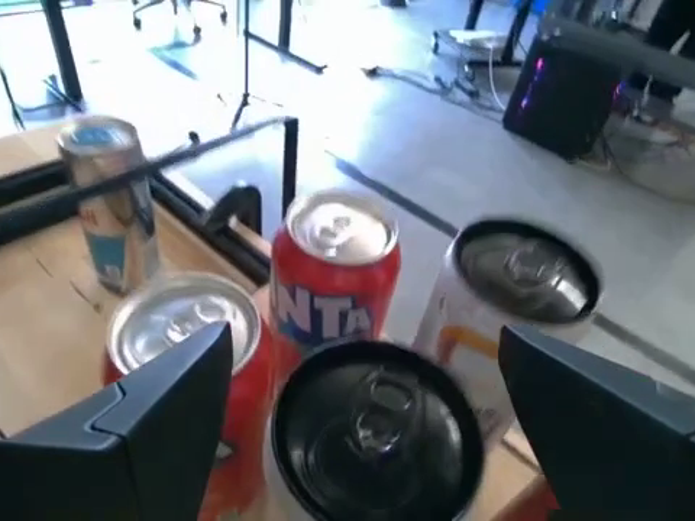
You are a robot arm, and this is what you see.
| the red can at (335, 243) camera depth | 21.7cm |
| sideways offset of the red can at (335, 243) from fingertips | Left 0.9cm |
